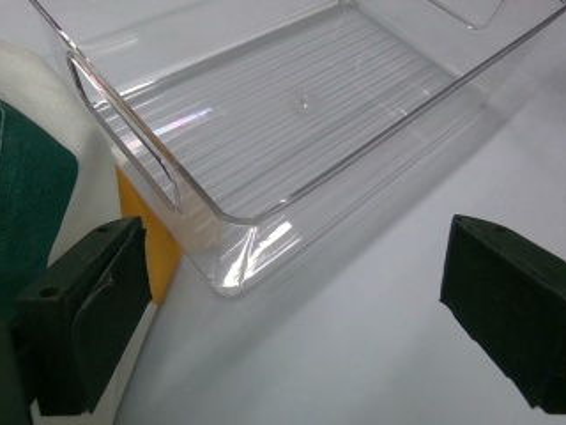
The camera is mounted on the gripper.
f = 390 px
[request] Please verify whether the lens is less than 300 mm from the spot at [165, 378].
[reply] Yes.
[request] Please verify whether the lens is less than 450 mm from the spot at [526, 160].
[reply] Yes.
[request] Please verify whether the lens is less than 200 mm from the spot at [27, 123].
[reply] Yes.
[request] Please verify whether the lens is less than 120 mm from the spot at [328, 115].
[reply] No.
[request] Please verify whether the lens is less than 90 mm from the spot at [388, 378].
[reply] No.
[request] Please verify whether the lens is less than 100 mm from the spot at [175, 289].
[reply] No.
